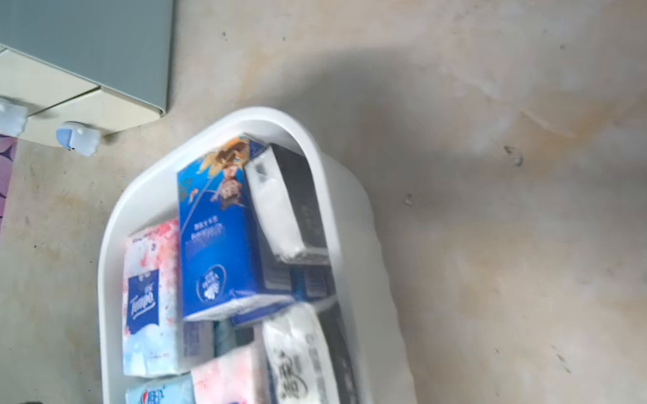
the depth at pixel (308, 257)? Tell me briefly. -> Pixel (308, 257) appears at a camera distance of 18 centimeters.
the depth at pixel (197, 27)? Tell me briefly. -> Pixel (197, 27) appears at a camera distance of 34 centimeters.
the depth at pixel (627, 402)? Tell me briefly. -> Pixel (627, 402) appears at a camera distance of 15 centimeters.
